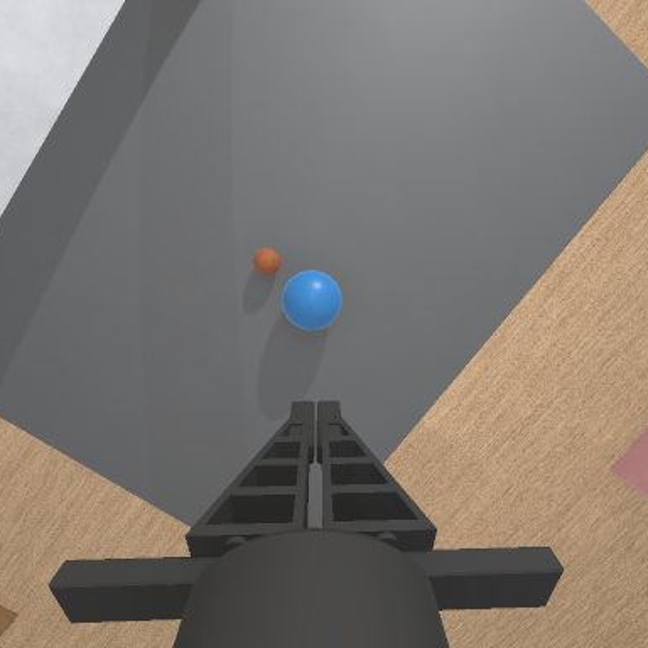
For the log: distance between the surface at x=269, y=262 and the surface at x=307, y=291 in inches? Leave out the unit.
2.5
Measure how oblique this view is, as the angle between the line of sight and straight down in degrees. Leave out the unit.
10
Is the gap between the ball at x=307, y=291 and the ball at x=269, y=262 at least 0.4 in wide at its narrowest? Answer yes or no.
Yes.
